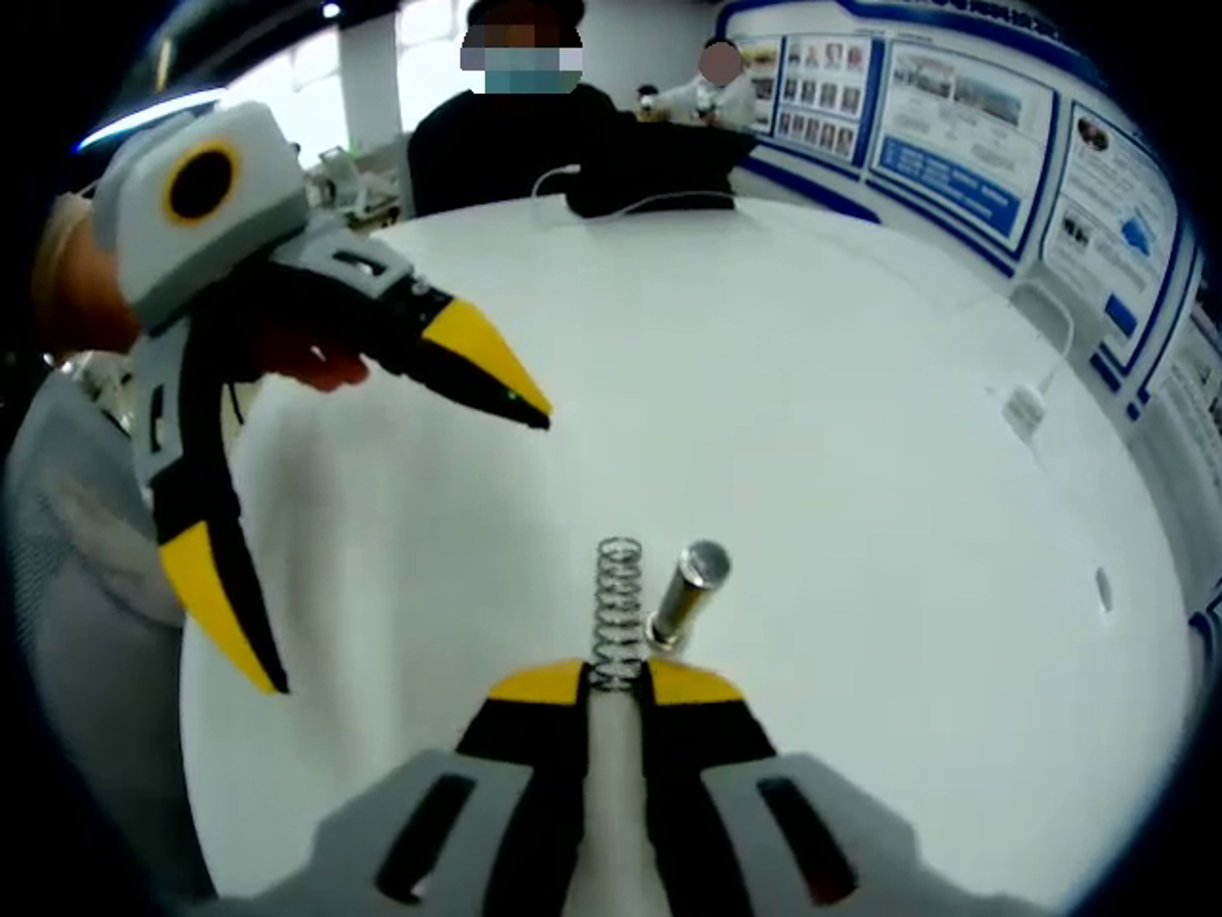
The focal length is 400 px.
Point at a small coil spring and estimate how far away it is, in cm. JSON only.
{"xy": [617, 660], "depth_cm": 12.1}
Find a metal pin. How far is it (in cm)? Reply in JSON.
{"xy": [701, 568], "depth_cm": 8.4}
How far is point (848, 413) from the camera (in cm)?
20.2
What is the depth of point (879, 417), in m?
0.202
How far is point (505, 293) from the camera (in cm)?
27.1
